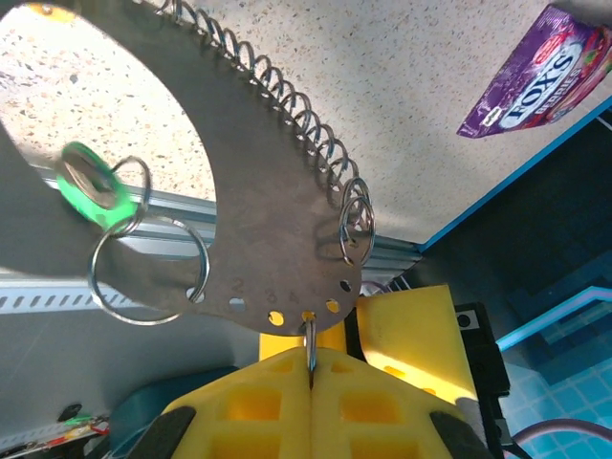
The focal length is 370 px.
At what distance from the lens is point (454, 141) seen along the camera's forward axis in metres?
0.425

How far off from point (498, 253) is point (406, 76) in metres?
0.470

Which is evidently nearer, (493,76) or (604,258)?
(493,76)

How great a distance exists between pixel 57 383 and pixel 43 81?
429 millimetres

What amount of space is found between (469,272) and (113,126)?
638 millimetres

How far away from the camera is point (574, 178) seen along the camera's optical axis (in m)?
0.599

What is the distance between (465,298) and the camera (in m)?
0.683

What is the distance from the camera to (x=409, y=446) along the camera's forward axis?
0.187 feet

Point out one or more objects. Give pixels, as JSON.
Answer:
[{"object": "green key", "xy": [92, 185]}, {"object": "keyring", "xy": [347, 224]}]

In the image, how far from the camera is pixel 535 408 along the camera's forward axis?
0.589 m

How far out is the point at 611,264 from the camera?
56.0 centimetres

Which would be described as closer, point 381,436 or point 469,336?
point 381,436

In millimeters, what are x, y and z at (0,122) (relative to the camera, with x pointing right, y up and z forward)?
(-157, 54, 189)

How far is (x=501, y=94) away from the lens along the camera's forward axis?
36.7cm

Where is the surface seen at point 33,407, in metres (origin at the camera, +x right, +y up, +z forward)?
(-0.363, -0.239, 0.491)

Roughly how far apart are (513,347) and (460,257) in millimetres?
174

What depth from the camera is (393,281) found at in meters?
0.772

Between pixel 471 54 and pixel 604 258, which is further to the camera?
pixel 604 258
